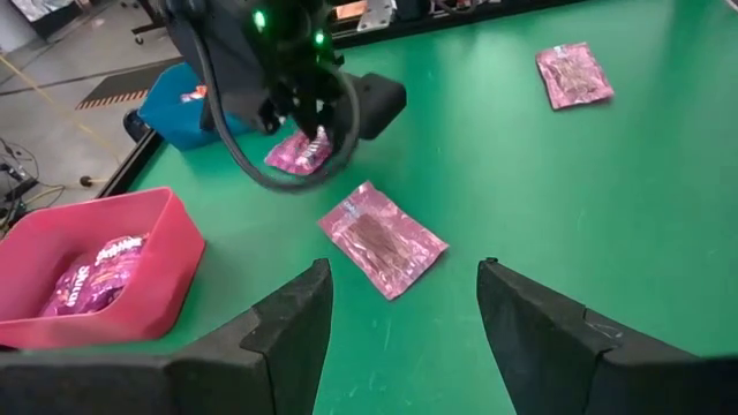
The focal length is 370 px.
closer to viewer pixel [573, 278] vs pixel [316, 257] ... Pixel [573, 278]
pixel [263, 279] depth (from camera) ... 0.328 m
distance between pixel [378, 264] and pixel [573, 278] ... 0.141 m
